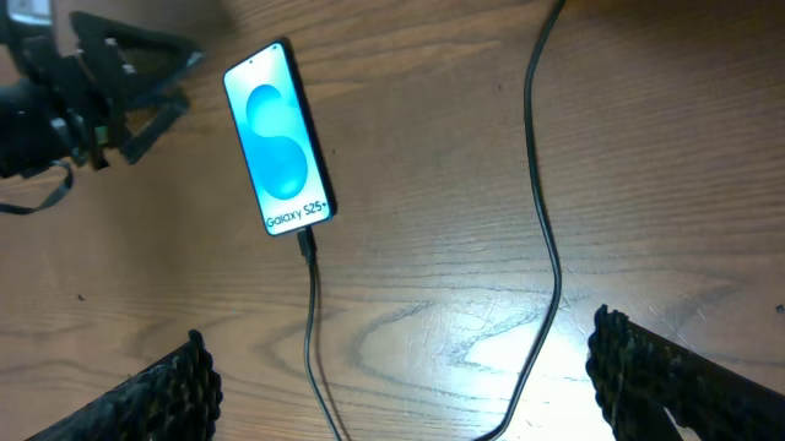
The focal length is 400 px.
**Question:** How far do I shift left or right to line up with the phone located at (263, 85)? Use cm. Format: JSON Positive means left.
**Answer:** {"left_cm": 11.0}

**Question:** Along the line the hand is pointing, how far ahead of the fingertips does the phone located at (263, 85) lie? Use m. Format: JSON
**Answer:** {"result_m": 0.286}

